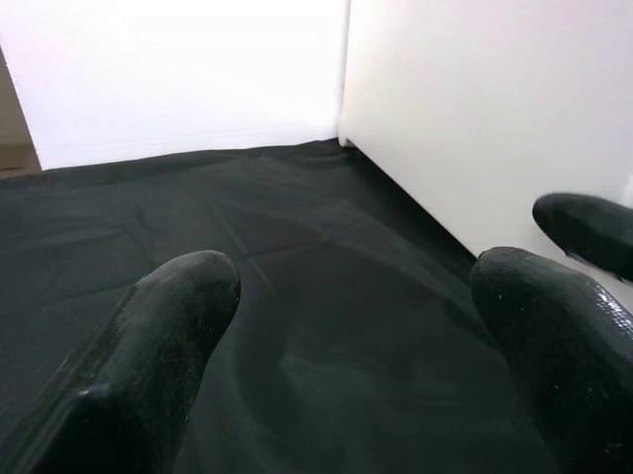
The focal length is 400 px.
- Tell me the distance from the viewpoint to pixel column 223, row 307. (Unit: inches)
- About 3.6 inches.
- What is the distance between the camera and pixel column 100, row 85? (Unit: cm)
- About 43.5 centimetres.
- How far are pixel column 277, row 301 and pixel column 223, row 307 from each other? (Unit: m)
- About 0.203 metres.
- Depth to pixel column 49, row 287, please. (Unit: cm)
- About 28.9 centimetres.
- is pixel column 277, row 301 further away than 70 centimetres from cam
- Nope.
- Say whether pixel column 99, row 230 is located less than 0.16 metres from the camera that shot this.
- Nope.
